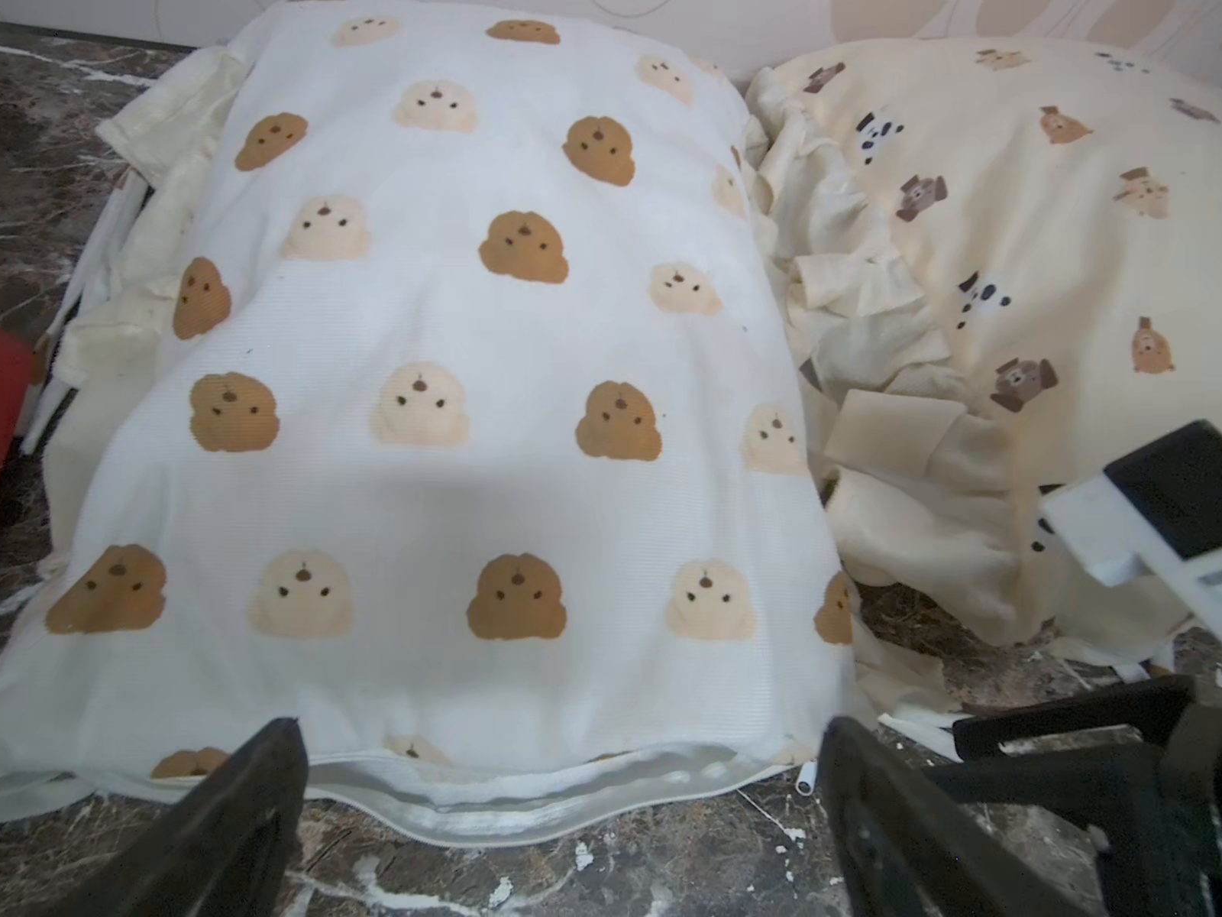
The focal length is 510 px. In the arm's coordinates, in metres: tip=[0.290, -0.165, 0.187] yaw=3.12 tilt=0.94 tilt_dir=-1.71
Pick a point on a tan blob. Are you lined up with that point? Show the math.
Tan blob: at (115, 597)
Where the gripper would land, going straight down: (513, 737)
Gap right in the image ≈ -0.158 m
Gap up in the image ≈ 0.047 m
Image right, in the arm's axes = (cos(yaw), sin(yaw)) = (cos(3.12), sin(3.12)) = (-1.000, 0.022)
Image up, in the arm's axes = (-sin(yaw), cos(yaw)) = (-0.022, -1.000)
Move = gap right × image right + gap up × image up = -0.158 × (-1.000, 0.022) + 0.047 × (-0.022, -1.000) = (0.157, -0.050) m
Target = tip + move = (0.290, -0.165) + (0.157, -0.050) = (0.447, -0.215) m
Distance to move = √(0.157² + (-0.050)²) = 0.165 m
Lined up (within 0.02 m)? 0.165 ≥ 0.02, so no
